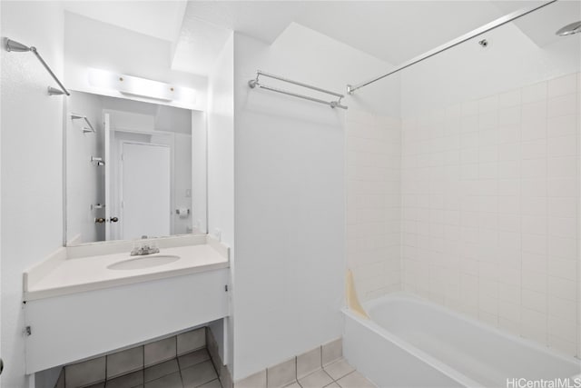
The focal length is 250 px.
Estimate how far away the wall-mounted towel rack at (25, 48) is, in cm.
88.4
